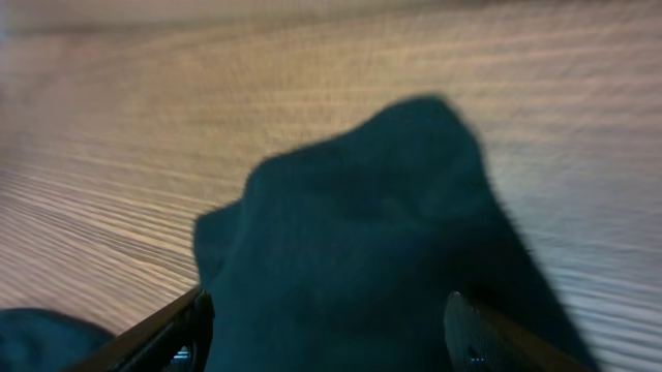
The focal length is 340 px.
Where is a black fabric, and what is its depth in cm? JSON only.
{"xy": [366, 228], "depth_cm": 15.4}
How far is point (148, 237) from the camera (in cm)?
20.3
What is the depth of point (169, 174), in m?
0.21
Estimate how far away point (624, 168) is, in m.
0.12
